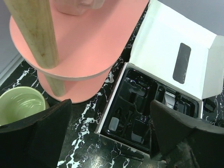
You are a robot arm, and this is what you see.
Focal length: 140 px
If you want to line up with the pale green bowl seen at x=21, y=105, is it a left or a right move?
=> left
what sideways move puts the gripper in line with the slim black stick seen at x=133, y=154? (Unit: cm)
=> right 5.8
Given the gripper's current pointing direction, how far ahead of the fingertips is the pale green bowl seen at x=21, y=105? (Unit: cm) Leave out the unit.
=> 8.8
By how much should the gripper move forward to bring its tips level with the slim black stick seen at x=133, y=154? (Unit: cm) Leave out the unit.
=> 1.5
